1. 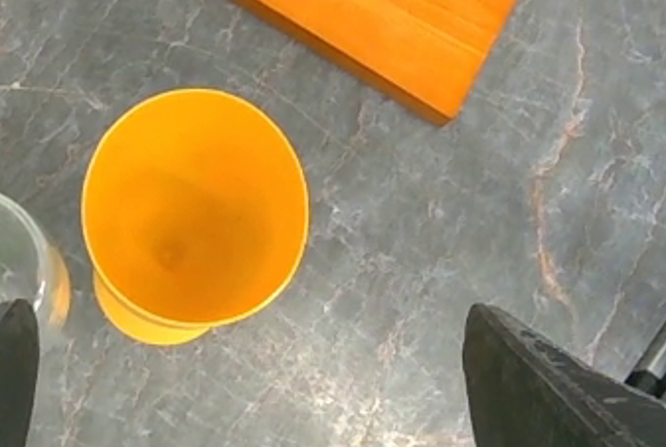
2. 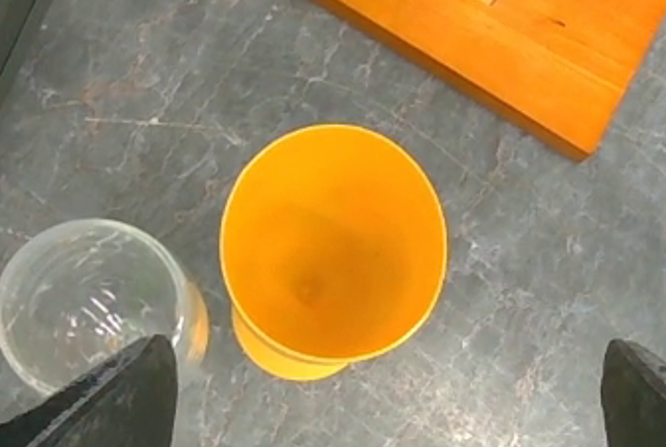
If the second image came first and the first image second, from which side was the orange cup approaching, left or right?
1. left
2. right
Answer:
2
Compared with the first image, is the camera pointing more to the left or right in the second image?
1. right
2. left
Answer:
2
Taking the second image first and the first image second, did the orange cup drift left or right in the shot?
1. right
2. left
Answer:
2
